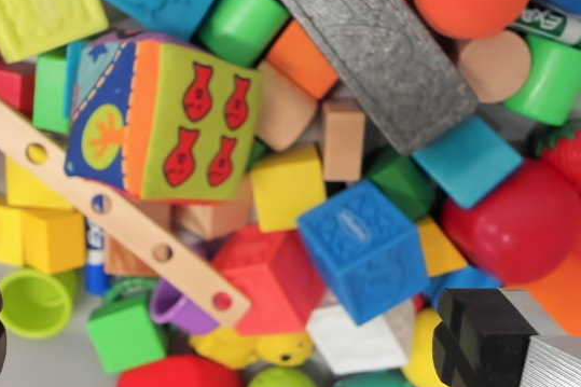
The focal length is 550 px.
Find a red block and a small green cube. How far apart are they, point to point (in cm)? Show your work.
Red block: at (268, 266), depth ≈ 33.6 cm
Small green cube: at (129, 342), depth ≈ 39.9 cm
Offset across the image ≈ 11.9 cm
Depth offset = 39.9 - 33.6 = 6.3 cm
Total distance = sqrt(offset across the image^2 + depth offset^2) = sqrt(11.9^2 + 6.3^2) = 13.5 cm
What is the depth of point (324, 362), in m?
0.437
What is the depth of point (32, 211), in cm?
37.9
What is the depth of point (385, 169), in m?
0.348
